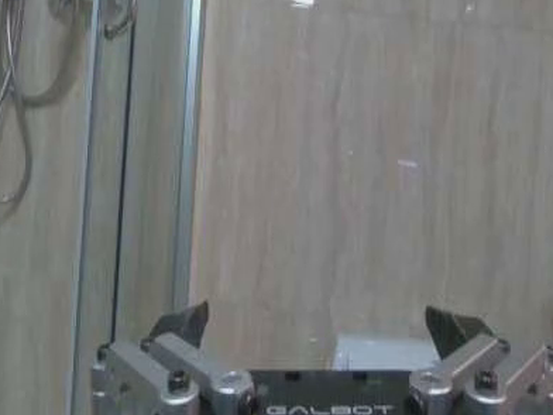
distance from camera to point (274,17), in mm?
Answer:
It's about 1160 mm away.
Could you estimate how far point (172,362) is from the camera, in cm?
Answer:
15.9 cm, roughly.
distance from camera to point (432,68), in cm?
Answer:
Depth: 113.9 cm.
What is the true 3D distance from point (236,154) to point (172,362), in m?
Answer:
Roughly 1.008 m.
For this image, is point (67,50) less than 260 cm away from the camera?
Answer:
Yes.
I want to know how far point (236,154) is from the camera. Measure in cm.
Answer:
The camera is 115.5 cm from point (236,154).
